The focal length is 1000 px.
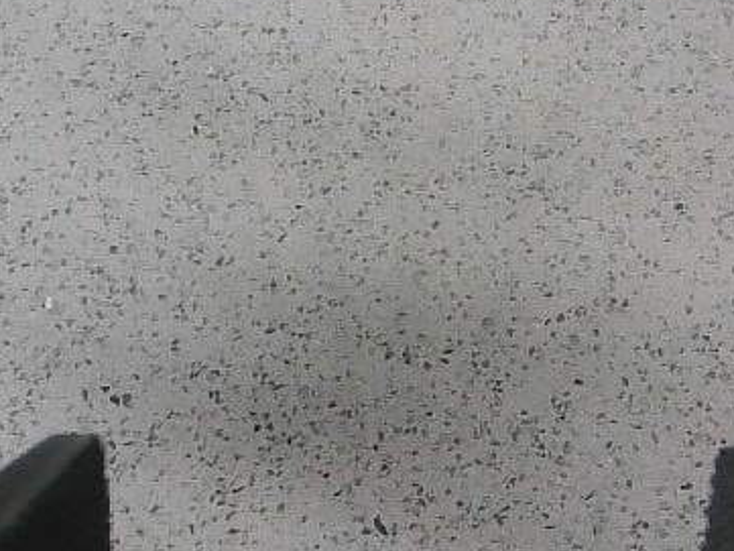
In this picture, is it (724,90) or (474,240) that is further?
(724,90)

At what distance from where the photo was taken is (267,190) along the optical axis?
0.324 meters

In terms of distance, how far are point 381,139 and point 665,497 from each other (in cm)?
14.3

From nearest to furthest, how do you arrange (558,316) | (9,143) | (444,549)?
(444,549) → (558,316) → (9,143)

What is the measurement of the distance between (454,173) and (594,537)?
12.2 cm

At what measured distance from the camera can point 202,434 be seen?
0.958 feet

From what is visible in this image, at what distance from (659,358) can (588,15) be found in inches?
5.04

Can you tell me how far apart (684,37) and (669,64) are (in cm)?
1.3

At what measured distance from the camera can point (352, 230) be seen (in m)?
0.317

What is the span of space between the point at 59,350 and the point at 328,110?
0.376 feet

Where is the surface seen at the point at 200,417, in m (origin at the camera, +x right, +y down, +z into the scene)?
(-0.048, 0.041, 0.294)

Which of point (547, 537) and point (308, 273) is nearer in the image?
point (547, 537)

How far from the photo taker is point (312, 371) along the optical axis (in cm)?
29.9

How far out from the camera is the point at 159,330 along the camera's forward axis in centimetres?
30.5

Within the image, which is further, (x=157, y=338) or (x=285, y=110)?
(x=285, y=110)

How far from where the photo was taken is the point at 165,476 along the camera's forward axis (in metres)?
0.287

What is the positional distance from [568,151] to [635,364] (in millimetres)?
75

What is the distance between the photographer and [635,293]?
30.6 centimetres

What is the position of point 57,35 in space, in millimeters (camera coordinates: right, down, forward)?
(-106, -82, 350)

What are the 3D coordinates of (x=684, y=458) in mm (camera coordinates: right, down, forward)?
(91, 52, 284)

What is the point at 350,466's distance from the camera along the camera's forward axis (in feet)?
0.939

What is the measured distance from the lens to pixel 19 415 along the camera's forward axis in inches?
11.67

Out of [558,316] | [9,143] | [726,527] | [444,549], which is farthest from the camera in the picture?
[9,143]
